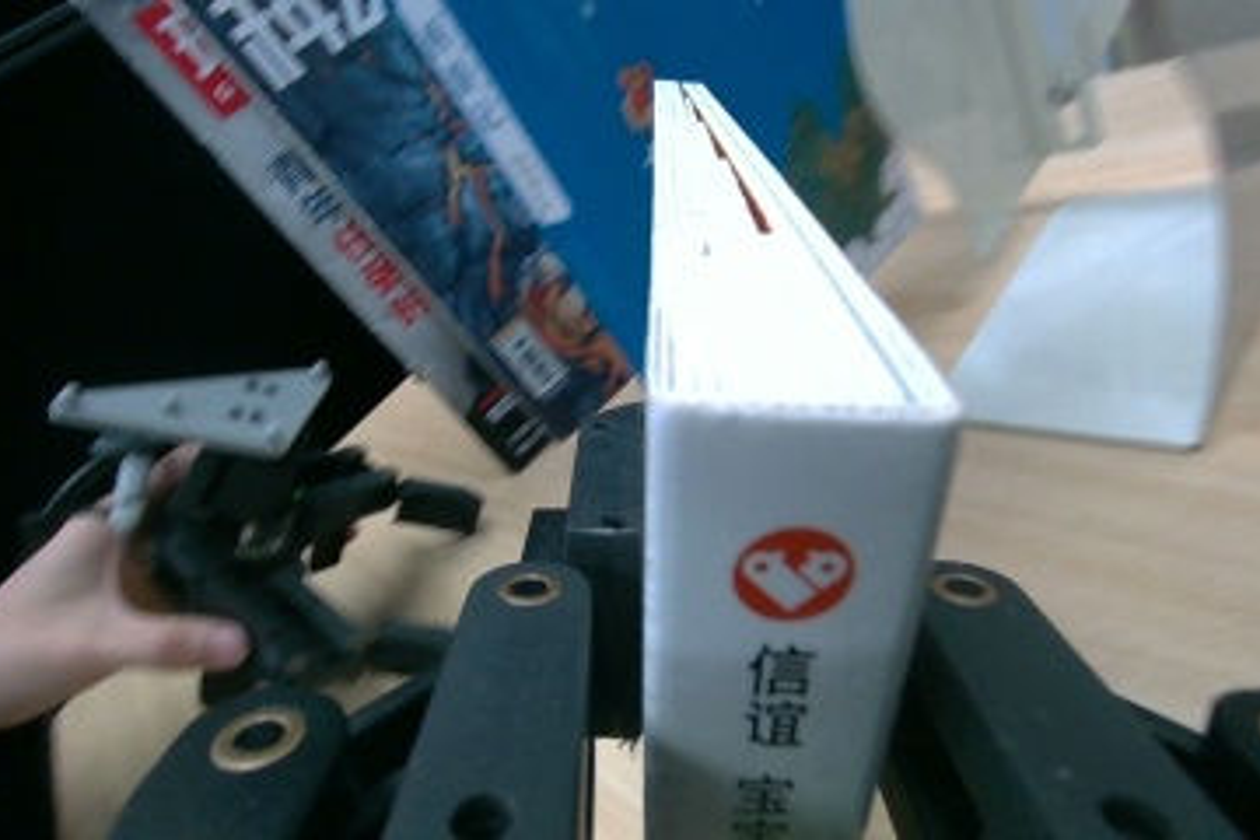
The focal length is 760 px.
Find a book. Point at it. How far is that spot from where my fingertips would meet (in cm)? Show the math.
Where the fingertips would meet: pixel (698, 464), depth ≈ 11.2 cm
Book: pixel (803, 407), depth ≈ 4.4 cm
Ahead = object depth - fingertip depth = 4.4 - 11.2 = -6.8 cm
Right of the fingertips ≈ 0.1 cm
Down from the fingertips ≈ -0.7 cm
Straight-line distance = √(ahead² + right² + down²) = √((-6.8)² + 0.1² + (-0.7)²) = 6.8 cm
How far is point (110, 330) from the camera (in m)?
1.075
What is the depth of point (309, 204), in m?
0.348
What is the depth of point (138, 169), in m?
1.065
